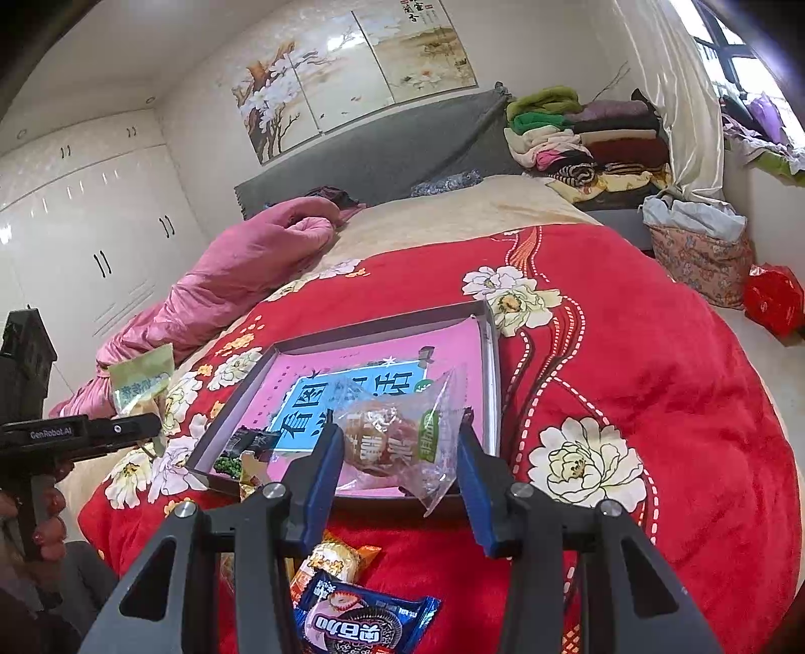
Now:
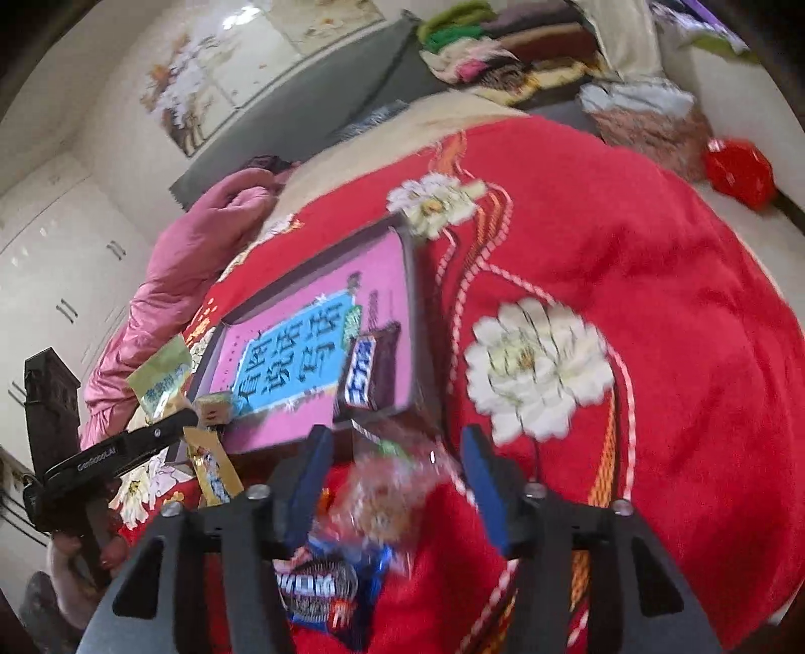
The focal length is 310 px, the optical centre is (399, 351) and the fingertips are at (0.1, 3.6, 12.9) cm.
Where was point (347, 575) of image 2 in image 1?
[393, 627]
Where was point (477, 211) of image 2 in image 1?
[553, 320]
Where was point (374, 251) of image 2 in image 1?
[451, 331]
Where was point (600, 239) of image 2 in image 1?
[653, 374]
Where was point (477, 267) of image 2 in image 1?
[549, 377]
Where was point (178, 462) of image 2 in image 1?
[197, 470]
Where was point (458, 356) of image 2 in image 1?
[523, 455]
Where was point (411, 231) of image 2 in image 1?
[492, 324]
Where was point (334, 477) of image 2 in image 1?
[386, 537]
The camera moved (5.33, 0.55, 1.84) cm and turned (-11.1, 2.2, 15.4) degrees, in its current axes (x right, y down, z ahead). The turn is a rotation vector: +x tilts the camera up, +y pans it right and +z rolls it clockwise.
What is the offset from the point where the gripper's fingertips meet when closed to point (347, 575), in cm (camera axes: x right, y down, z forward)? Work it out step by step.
In image 1: (393, 627)
Lens distortion: too large to triangulate
Estimated depth ≈ 12.3 cm
Right of the camera ≈ -2.6 cm
Down from the camera ≈ 11.2 cm
From the fingertips = (right, down, depth) - fingertips = (-2.6, 11.2, 12.3) - (0.1, 3.6, 12.9) = (-2.7, 7.6, -0.6) cm
Between the fingers? no
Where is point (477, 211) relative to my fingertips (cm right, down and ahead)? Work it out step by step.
In image 1: (553, 320)
Lens distortion: too large to triangulate
Estimated depth ≈ 26.3 cm
Right of the camera ≈ 7.3 cm
Down from the camera ≈ -13.3 cm
From the fingertips = (right, down, depth) - fingertips = (7.3, -13.3, 26.3) - (0.1, 3.6, 12.9) = (7.2, -16.9, 13.4) cm
Between the fingers? no
